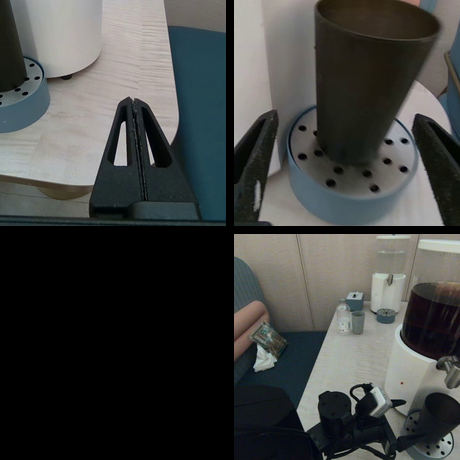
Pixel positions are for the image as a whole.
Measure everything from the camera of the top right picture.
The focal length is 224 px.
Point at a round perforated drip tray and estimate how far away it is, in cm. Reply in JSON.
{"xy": [342, 206], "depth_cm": 18.2}
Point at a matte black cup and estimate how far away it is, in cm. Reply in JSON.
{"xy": [366, 86], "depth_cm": 13.3}
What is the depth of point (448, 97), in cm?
93.5
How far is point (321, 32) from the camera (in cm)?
12.4
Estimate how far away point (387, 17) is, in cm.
16.5
